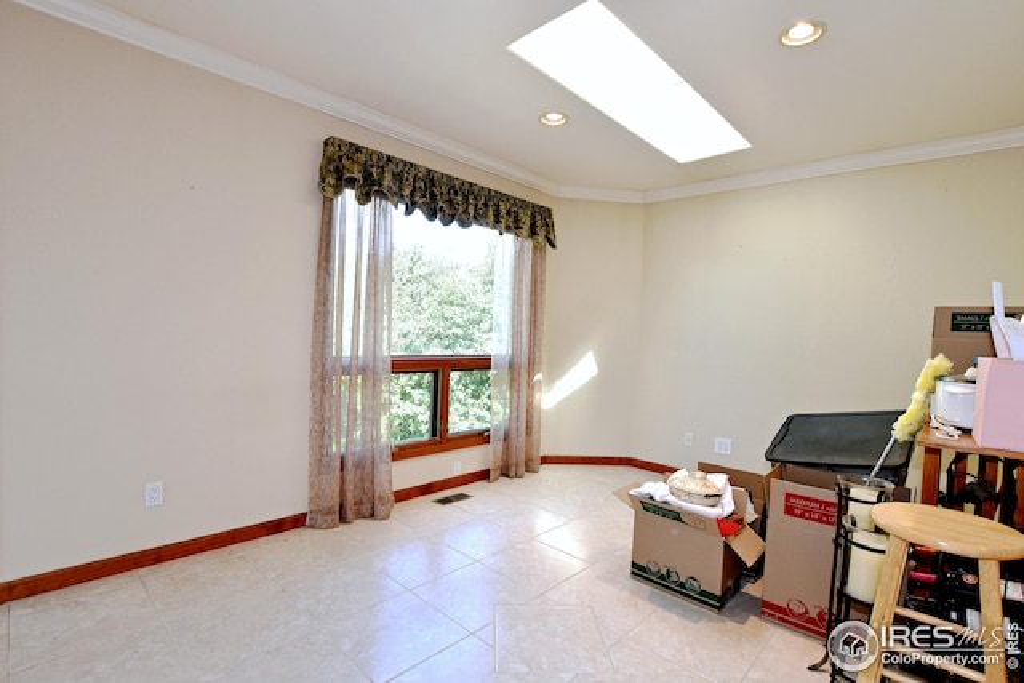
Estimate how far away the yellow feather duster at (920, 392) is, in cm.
164.0
